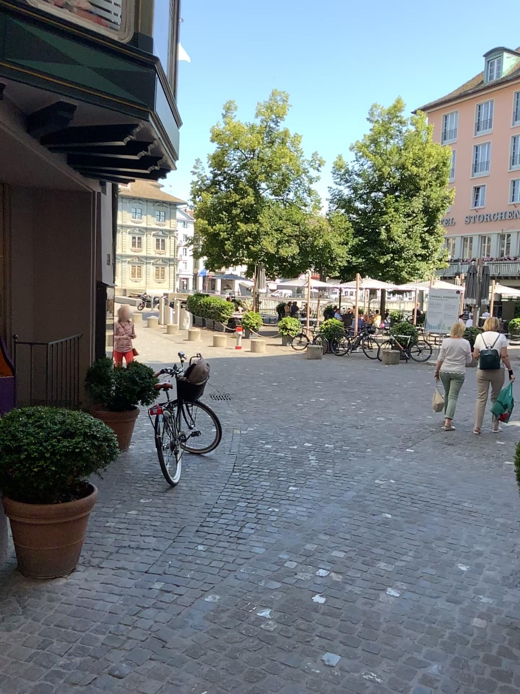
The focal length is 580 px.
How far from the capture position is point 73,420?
3590 mm

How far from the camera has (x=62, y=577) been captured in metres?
3.49

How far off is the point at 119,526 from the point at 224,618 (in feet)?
4.99

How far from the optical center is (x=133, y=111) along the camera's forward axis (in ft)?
14.2

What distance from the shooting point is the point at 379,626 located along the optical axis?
3.08m

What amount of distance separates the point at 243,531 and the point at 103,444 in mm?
1371

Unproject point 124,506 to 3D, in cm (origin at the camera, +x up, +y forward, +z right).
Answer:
(-133, 475, -112)

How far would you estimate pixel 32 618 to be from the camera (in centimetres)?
305

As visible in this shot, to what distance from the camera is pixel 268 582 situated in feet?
11.6

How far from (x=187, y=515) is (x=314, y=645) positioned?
196 cm

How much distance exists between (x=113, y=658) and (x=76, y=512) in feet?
3.19

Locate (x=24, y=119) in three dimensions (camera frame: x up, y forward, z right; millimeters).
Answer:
(1656, 4242, -1739)

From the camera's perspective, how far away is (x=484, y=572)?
3773 millimetres

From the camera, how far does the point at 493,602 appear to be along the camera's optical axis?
338 cm

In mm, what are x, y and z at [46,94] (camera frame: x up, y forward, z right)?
(1678, 3879, -1445)

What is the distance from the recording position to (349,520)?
4.61 metres
